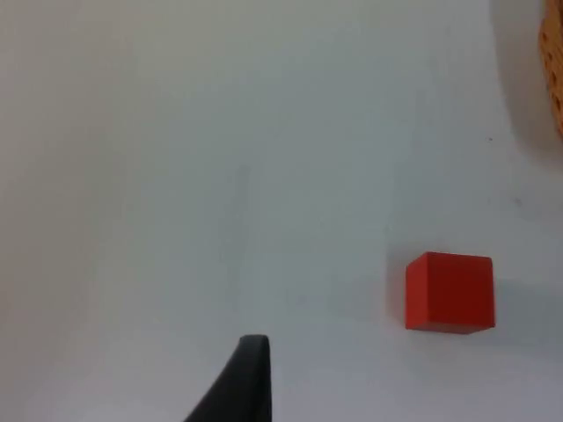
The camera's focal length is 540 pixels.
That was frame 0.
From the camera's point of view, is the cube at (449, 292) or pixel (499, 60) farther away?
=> It's pixel (499, 60).
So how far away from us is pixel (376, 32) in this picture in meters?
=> About 0.497 m.
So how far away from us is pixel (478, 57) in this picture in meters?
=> 0.498 m or so.
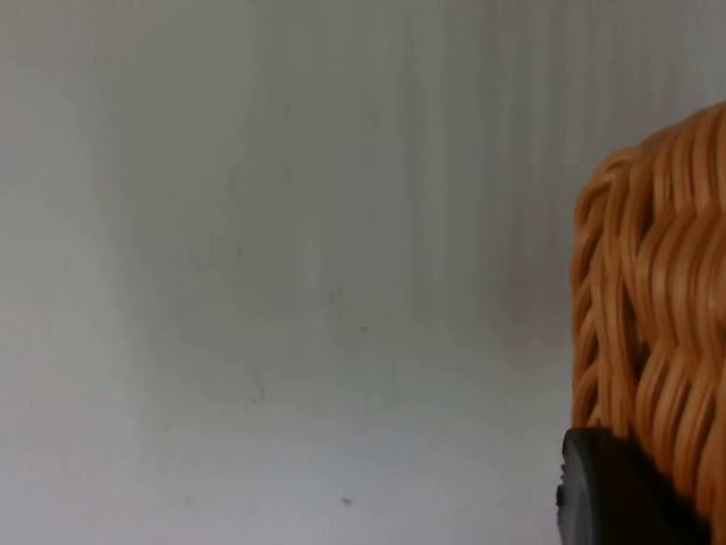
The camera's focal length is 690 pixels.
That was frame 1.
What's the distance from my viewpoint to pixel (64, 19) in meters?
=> 0.180 m from the camera.
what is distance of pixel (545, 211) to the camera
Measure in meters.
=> Looks like 0.251 m.
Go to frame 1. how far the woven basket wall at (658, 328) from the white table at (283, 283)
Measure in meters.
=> About 0.126 m.
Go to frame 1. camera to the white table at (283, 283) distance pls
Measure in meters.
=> The white table at (283, 283) sits about 0.215 m away.
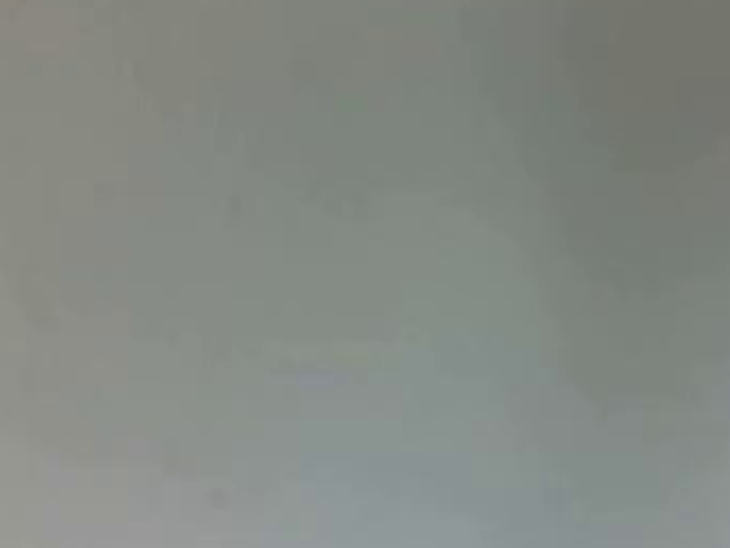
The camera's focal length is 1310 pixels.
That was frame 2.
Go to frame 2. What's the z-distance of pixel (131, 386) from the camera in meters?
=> I'd say 0.293 m.
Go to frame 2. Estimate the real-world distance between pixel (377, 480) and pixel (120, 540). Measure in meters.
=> Roughly 0.062 m in a straight line.
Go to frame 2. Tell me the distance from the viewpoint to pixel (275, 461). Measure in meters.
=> It's roughly 0.306 m from the lens.
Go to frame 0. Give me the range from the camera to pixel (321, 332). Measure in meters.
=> About 0.398 m.
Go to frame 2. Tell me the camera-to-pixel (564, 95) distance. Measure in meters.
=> The depth is 0.336 m.
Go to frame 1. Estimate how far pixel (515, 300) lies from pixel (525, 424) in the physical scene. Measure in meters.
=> Estimated: 0.050 m.
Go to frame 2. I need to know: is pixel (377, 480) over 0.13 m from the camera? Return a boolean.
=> true
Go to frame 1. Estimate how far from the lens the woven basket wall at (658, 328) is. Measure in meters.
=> Roughly 0.113 m from the viewpoint.
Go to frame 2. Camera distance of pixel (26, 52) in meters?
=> Somewhere near 0.286 m.
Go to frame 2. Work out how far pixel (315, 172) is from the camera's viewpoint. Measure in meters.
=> 0.310 m, roughly.
